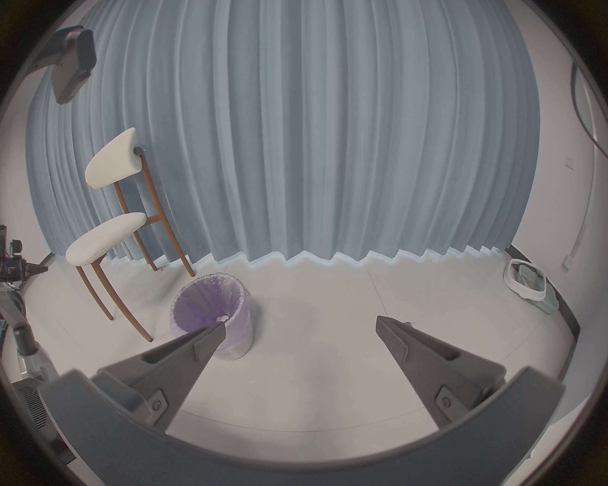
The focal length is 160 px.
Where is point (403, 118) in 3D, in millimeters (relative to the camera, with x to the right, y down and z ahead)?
(421, -525, 513)

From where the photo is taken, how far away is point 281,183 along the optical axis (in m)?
0.672

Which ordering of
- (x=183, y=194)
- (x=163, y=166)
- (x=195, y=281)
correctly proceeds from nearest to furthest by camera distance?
(x=195, y=281)
(x=163, y=166)
(x=183, y=194)

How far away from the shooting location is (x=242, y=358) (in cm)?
47.5

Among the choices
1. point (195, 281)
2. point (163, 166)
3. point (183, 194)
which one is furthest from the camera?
point (183, 194)

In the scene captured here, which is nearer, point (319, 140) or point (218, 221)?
point (319, 140)

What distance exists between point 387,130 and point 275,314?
894 mm

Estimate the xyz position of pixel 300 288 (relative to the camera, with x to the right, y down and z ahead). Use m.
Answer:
(-0.013, 0.212, 0.762)

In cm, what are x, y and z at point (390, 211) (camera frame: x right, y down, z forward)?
(43.2, -16.0, 74.7)

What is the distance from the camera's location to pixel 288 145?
586 mm

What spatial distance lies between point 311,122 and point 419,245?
0.864 meters

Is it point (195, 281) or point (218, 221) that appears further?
point (218, 221)

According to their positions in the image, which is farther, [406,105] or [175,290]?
[175,290]

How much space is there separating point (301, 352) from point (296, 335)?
0.232 feet

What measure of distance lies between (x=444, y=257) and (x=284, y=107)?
1246 mm

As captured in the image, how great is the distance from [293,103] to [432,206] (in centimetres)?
81.4

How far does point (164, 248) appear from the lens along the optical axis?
2.687 ft

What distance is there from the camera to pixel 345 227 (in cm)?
82.0

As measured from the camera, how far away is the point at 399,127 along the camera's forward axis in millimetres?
541

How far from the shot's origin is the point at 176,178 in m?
0.657

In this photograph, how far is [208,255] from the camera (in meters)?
0.944

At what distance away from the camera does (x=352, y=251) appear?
34.65 inches

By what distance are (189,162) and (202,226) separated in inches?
12.67
